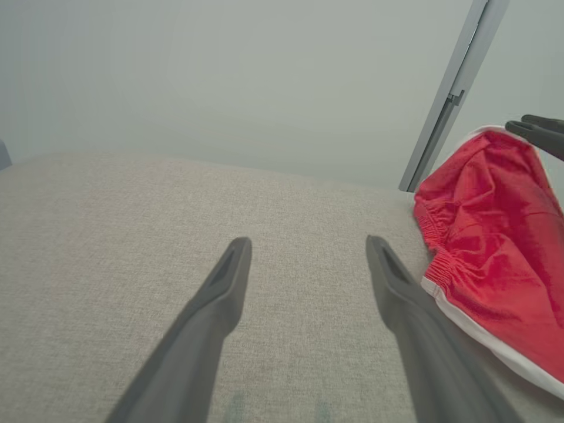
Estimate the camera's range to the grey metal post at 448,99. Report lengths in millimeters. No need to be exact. 629 mm
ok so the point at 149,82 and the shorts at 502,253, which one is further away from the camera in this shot the point at 149,82
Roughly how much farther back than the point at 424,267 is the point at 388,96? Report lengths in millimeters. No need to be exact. 361 mm
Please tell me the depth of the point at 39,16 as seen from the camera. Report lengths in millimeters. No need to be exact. 555 mm
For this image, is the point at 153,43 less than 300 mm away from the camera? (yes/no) no
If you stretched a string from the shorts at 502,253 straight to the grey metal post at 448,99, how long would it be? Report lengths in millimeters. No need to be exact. 536 mm
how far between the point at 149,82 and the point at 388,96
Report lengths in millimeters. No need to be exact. 503 mm
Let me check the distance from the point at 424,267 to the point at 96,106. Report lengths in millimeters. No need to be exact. 706 mm
